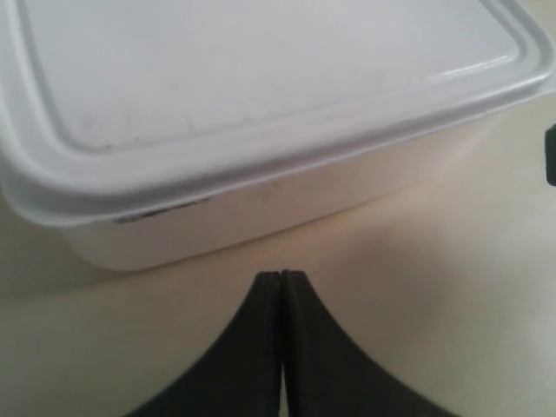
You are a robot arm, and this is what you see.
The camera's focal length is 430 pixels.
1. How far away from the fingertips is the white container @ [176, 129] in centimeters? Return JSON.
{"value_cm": 5.5}
